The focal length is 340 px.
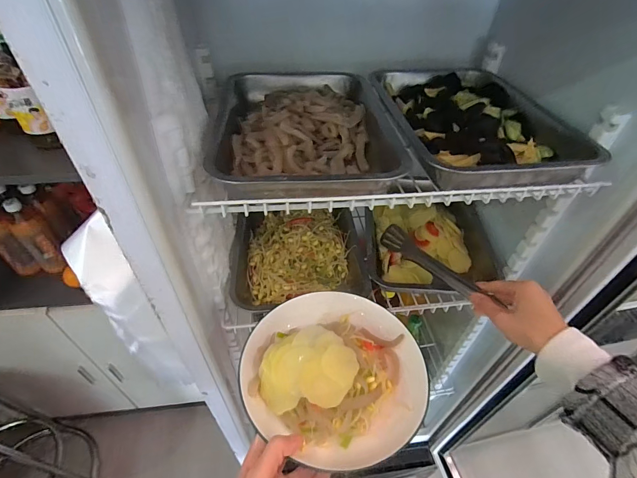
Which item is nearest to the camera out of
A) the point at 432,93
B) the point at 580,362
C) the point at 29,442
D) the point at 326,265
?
the point at 580,362

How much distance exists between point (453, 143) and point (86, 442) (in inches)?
60.14

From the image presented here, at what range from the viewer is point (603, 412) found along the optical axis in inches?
12.20

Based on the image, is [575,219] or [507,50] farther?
[507,50]

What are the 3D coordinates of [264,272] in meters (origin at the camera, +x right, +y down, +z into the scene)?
(-0.089, 0.055, 0.555)

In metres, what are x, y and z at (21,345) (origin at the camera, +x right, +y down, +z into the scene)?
(-0.940, 0.337, 1.070)

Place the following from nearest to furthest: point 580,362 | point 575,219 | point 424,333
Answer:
1. point 580,362
2. point 575,219
3. point 424,333

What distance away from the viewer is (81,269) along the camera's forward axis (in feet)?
1.474

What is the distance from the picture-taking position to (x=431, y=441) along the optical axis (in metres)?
1.019

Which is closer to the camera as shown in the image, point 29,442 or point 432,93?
point 432,93

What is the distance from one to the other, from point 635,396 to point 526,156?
0.258m

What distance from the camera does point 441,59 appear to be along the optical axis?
646 millimetres

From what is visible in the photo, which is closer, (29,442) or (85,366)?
(85,366)

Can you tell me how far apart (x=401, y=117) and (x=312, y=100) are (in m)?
0.120

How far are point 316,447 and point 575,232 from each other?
0.433 m

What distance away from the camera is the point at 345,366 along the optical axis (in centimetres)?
34.2

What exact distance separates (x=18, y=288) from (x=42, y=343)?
0.282 m

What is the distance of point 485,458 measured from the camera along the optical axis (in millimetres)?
1246

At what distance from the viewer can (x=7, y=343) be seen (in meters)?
1.048

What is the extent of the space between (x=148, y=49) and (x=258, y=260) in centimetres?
34.9

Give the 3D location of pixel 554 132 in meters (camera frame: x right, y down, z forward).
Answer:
(0.312, -0.142, 0.447)

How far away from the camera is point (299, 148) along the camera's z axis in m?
0.429

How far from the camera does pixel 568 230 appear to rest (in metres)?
0.471
